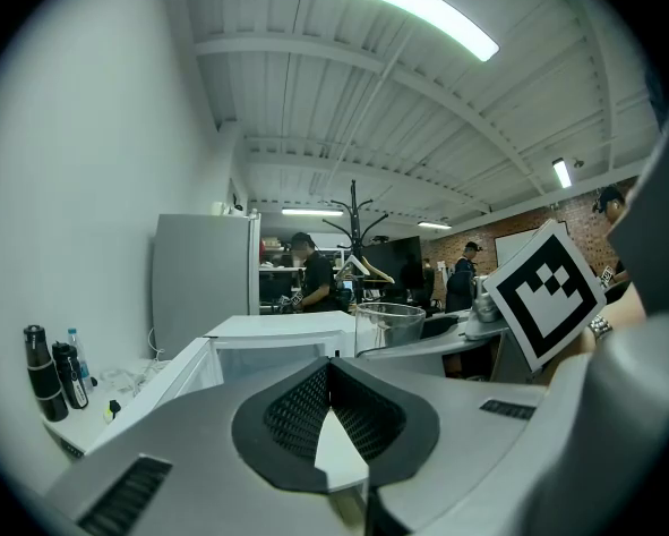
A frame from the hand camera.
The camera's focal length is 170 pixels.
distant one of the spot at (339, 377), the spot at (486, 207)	The spot at (486, 207)
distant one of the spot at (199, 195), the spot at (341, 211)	The spot at (341, 211)
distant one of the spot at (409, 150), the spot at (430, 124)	The spot at (409, 150)
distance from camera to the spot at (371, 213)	424 centimeters
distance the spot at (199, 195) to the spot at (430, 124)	262 centimeters
